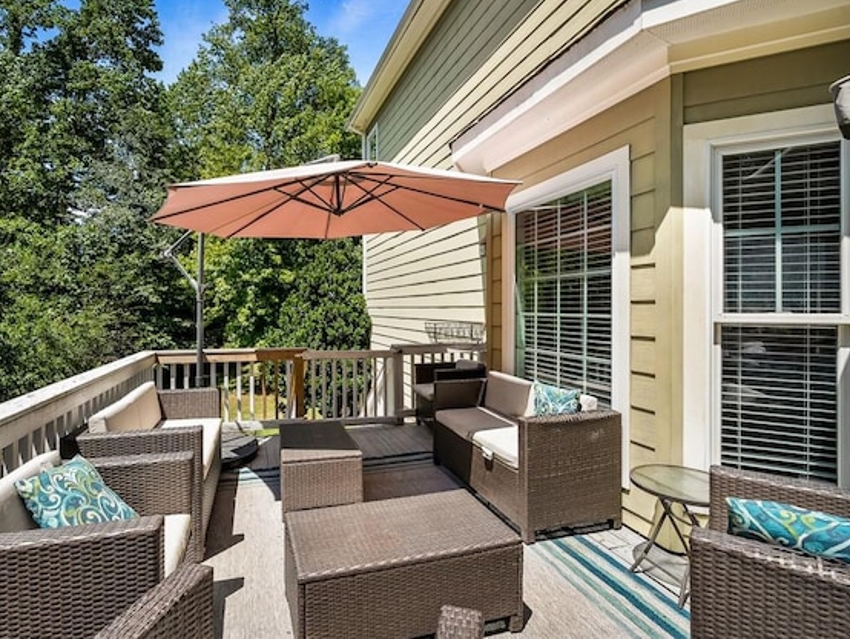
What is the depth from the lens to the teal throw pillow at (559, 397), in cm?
347.1
